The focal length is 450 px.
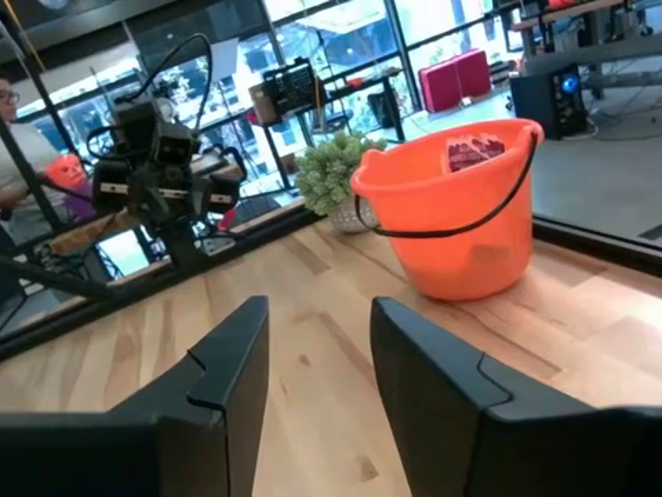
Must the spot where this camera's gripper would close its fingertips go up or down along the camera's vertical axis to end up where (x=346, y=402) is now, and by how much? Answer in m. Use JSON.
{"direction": "down", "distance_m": 0.103}

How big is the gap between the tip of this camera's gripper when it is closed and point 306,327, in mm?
366

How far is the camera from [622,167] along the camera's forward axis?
259.3 centimetres

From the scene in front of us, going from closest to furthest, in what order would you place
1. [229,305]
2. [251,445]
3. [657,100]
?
1. [251,445]
2. [229,305]
3. [657,100]

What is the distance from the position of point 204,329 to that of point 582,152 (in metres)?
3.116

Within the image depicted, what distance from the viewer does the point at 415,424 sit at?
0.266ft

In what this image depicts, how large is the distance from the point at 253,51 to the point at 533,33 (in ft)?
7.149

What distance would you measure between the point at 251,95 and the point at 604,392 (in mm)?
3558

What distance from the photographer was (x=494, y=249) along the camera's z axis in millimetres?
387

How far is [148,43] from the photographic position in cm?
365.1

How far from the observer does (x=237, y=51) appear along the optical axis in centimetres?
352.9

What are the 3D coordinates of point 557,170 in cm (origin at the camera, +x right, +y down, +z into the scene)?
(137.7, -47.8, 287.0)

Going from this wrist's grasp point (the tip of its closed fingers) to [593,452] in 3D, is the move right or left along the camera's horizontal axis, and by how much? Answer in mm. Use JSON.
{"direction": "right", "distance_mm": 23}

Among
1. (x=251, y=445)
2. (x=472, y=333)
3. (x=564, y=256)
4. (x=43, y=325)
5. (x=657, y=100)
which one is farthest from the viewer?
(x=657, y=100)

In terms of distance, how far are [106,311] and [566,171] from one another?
2.811 m

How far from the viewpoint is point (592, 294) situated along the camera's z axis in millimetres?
383

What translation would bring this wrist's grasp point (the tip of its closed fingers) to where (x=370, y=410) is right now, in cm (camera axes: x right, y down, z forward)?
(2.9, 10.3, 23.1)

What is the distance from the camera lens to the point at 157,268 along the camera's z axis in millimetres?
768

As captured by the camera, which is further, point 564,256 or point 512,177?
point 564,256

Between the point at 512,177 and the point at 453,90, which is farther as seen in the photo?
the point at 453,90

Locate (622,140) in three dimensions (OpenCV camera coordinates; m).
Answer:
(1.810, -0.677, 2.958)

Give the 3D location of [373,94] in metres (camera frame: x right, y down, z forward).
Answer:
(0.356, -1.339, 3.945)

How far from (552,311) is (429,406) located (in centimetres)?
34.6

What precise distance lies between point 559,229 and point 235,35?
3.736 meters

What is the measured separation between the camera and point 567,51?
11.261 ft

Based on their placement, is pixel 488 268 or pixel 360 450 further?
pixel 488 268

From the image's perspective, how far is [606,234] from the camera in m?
0.442
